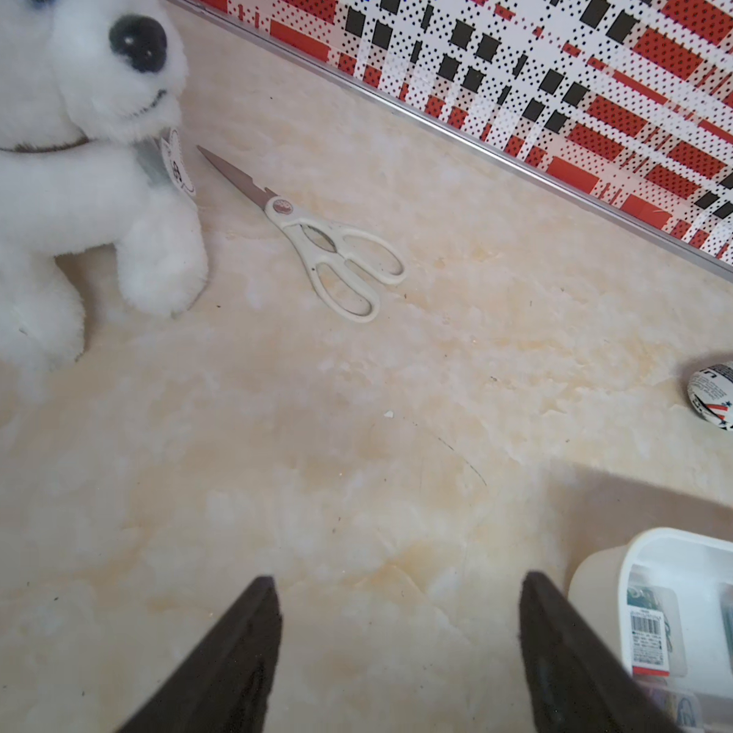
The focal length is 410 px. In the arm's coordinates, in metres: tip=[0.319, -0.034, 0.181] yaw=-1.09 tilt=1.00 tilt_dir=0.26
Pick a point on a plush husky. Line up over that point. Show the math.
Plush husky: at (19, 100)
Where the gripper would land: (303, 599)
Offset right in the image: about -0.130 m
Offset up in the image: about 0.141 m
Image right, in the arm's axes = (cos(yaw), sin(yaw)) = (cos(-1.09), sin(-1.09)) = (0.462, -0.887)
Image up, in the arm's axes = (-sin(yaw), cos(yaw)) = (0.887, 0.462)
Move = offset right * image right + offset up * image up = -0.130 * (0.462, -0.887) + 0.141 * (0.887, 0.462) = (0.065, 0.180) m
Target = tip + move = (0.319, -0.034) + (0.065, 0.180) = (0.384, 0.146) m
Distance to move = sqrt(0.065^2 + 0.180^2) = 0.191 m
Lined up to begin with (within 0.02 m)? 0.191 >= 0.02, so no
